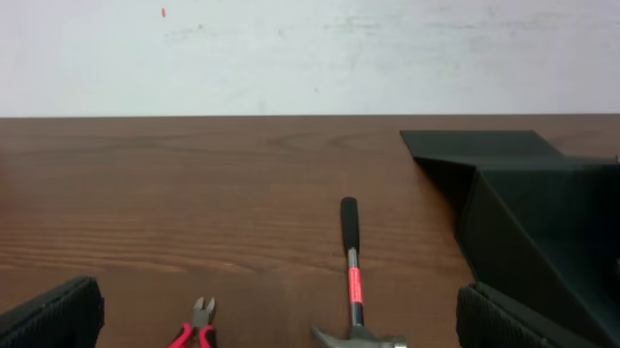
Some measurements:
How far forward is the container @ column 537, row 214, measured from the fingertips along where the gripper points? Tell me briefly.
About 203mm along the axis.
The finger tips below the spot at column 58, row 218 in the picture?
Yes.
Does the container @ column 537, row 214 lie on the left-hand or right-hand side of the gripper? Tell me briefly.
My answer: right.
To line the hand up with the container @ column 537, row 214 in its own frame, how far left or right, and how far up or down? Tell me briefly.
It's 230mm to the right and 106mm down.
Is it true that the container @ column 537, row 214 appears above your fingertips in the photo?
Yes.
